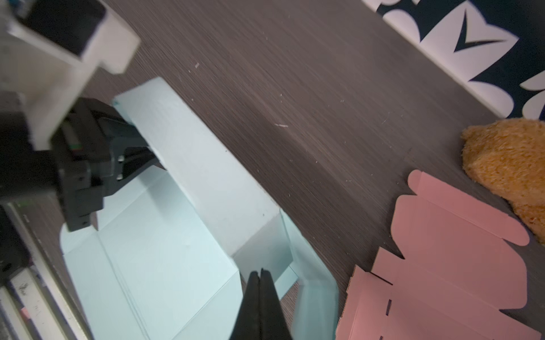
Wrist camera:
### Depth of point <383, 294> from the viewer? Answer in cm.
It's about 27.0 cm away.

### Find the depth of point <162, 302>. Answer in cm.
20.6 cm.

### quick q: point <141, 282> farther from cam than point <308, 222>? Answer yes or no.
No.

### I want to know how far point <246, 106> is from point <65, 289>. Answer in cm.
It comes to 35.3 cm.

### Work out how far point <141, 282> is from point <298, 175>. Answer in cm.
That's roughly 24.1 cm.

